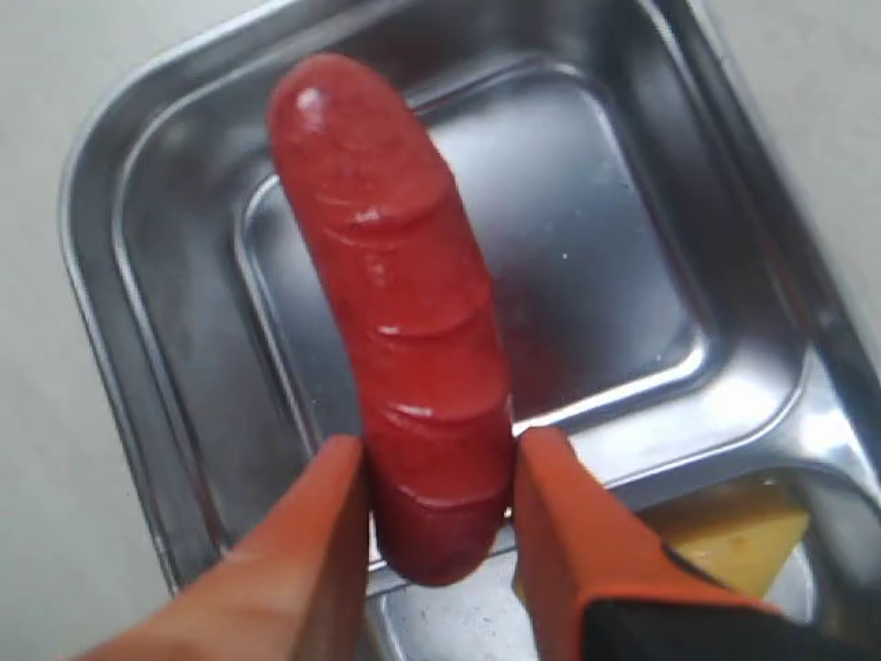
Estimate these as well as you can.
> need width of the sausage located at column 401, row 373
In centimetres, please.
About 2.5 centimetres, judging by the image.
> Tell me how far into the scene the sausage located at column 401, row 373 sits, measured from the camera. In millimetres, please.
It's about 103 millimetres away.
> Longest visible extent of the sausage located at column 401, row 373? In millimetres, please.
Looks like 85 millimetres.
